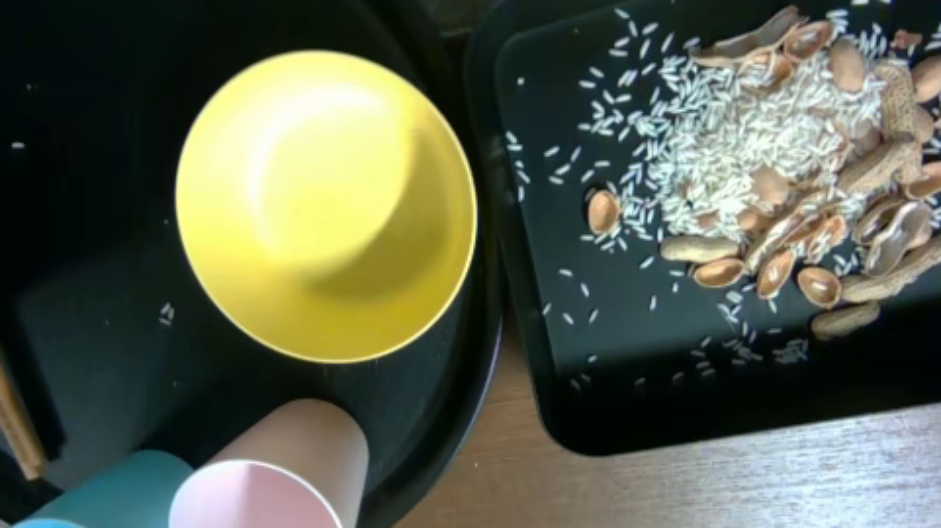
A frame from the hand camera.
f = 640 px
Is the width of the yellow bowl above 200 mm?
No.

How far is the yellow bowl from where the picture was taken (millimetres)? Roughly is fine.
286 mm.

